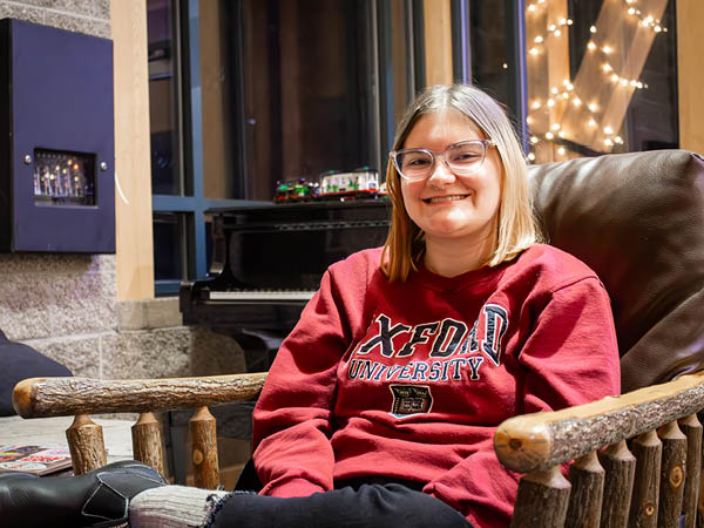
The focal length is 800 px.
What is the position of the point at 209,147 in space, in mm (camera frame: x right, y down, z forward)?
(-764, -625, 4297)

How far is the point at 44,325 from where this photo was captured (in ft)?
10.6

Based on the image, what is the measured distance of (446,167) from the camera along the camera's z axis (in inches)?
57.2

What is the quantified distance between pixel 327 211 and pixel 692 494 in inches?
89.2

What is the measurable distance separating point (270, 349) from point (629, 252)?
2.15m

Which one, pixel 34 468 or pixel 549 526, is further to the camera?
pixel 34 468

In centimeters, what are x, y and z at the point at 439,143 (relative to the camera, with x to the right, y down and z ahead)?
(16, -22, 147)

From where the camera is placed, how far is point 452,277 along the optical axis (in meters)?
1.52

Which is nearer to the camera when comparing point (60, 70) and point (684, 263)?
point (684, 263)

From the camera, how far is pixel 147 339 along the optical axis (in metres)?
3.63

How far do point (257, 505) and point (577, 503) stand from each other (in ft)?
1.33

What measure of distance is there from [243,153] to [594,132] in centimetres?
191

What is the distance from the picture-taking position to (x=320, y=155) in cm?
493

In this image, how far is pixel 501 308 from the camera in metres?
1.38

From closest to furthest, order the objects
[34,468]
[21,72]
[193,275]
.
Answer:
[34,468] < [21,72] < [193,275]

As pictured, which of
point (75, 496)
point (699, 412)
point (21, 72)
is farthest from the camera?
point (21, 72)

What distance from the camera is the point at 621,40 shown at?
13.5 feet

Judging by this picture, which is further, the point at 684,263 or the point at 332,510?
the point at 684,263

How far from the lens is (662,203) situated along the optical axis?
1547 millimetres

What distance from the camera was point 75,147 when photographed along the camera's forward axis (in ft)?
10.6

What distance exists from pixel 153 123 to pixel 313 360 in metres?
2.70

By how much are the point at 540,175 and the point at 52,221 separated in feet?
6.88

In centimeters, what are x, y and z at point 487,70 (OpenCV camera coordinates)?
(81, -116, 480)
